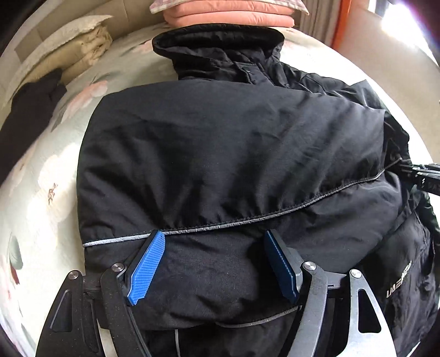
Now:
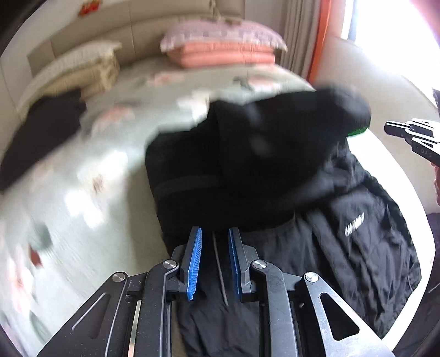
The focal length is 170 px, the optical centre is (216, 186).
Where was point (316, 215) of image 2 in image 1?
hidden
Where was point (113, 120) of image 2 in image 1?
[84, 102]
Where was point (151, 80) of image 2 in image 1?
[140, 45]
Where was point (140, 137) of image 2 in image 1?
hidden
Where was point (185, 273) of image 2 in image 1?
on the gripper
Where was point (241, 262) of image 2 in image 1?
on the gripper
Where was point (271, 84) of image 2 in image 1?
[293, 47]
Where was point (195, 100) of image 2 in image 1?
hidden
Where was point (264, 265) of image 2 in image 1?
on the gripper
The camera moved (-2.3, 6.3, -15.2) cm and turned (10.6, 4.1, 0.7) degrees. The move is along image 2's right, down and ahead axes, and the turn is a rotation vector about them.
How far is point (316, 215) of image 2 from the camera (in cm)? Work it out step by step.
Match in image 1: hidden, so can't triangulate
Estimated depth ≈ 23.9 cm
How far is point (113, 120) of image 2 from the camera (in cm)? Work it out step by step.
Match in image 1: (84, 102)
Lens distortion: too large to triangulate
Estimated depth ≈ 46.5 cm
